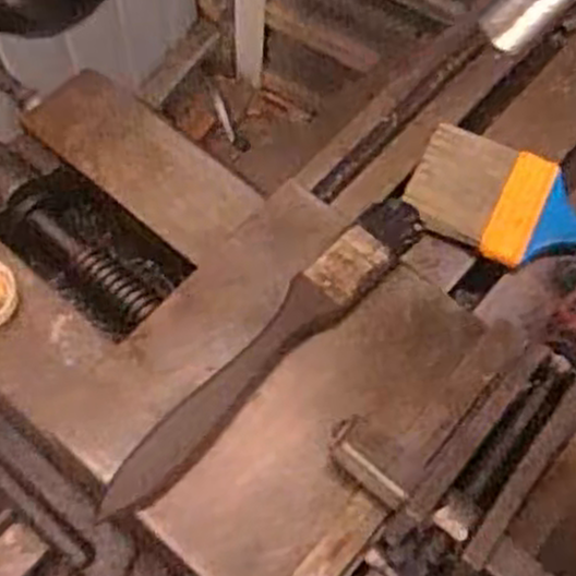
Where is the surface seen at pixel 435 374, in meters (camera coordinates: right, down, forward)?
(0.059, 0.035, 0.356)

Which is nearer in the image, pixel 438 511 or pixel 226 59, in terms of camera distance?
pixel 438 511

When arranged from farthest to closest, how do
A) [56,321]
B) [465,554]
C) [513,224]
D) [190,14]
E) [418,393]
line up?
[190,14] → [513,224] → [56,321] → [418,393] → [465,554]

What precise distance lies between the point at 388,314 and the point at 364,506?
0.08m

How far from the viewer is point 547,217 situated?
0.50m

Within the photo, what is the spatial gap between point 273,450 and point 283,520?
0.088ft

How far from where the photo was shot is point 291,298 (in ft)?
1.18

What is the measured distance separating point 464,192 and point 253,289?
187 millimetres

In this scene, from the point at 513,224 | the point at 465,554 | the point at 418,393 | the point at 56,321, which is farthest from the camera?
the point at 513,224

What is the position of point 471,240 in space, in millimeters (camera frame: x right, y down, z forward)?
(104, -27, 495)

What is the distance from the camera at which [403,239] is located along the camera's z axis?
0.37m

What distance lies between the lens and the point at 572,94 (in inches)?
21.52

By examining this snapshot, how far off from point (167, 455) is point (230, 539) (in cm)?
3.9

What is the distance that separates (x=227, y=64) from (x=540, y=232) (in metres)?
1.21

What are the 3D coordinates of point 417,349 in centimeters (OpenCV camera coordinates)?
(5.3, 2.5, 36.1)

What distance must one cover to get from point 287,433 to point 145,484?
5.8 centimetres

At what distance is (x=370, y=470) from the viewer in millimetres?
319

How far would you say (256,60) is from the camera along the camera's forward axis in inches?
66.10

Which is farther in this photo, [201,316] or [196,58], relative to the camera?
[196,58]

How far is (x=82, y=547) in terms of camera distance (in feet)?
1.38

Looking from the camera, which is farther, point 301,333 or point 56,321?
point 56,321

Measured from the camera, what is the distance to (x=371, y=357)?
361 mm

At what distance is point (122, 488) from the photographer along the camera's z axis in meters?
0.33
